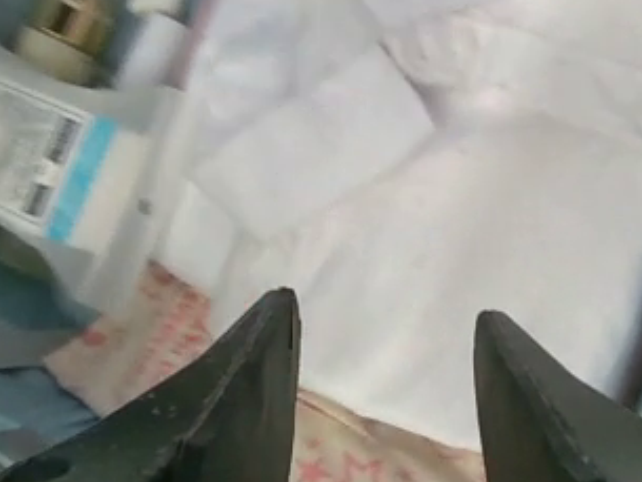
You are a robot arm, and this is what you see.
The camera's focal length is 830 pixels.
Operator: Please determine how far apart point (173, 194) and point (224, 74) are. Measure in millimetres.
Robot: 61 mm.
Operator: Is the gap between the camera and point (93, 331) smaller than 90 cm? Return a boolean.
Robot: True
